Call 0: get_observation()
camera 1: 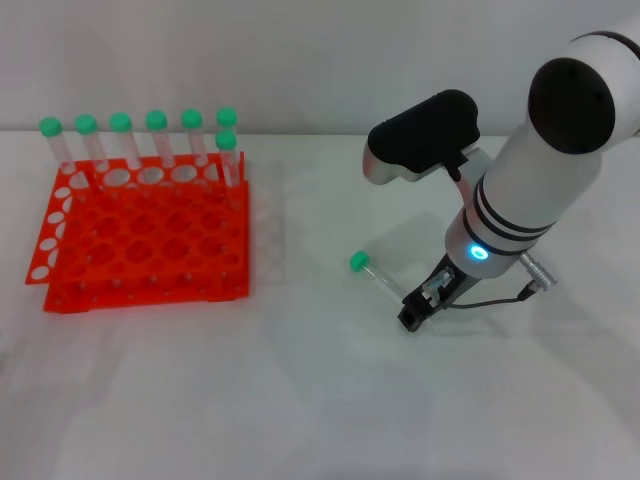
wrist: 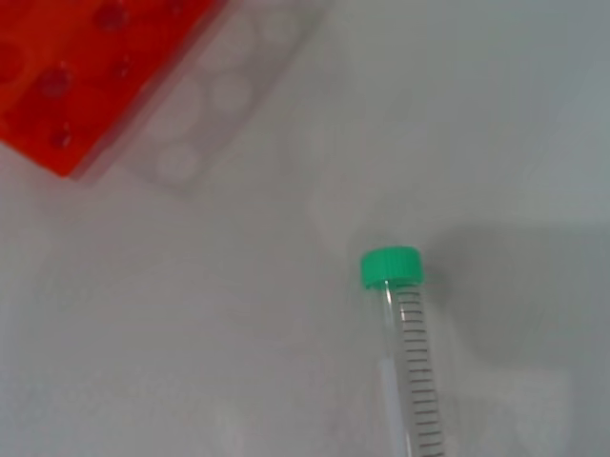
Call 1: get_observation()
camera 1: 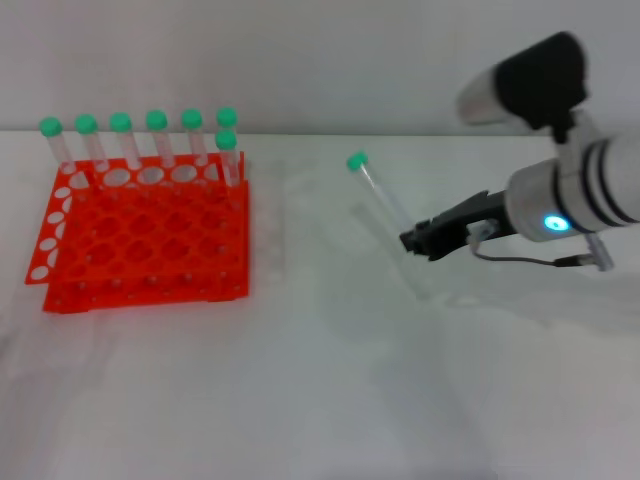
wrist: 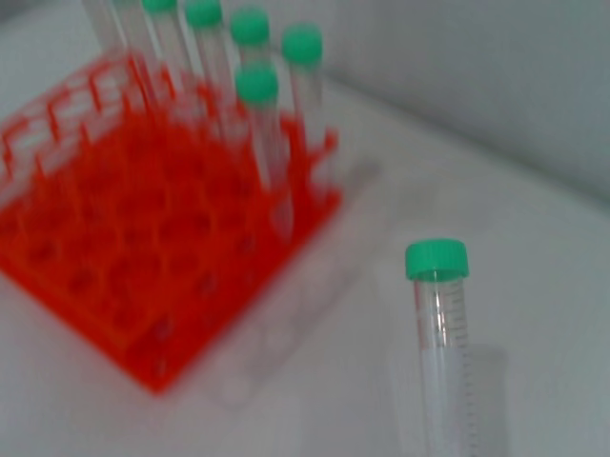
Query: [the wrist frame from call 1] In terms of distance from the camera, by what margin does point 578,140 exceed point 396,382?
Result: 64 mm
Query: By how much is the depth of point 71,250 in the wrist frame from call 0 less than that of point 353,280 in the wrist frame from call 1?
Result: 145 mm
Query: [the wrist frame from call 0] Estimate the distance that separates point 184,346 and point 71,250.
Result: 54 mm
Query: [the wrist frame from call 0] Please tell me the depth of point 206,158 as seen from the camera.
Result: 222 mm
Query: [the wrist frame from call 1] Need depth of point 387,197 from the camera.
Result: 403 mm
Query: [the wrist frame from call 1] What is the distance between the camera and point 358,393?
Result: 303 mm
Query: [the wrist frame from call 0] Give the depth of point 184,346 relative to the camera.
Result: 203 mm
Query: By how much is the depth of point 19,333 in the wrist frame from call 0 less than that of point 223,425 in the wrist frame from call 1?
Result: 100 mm
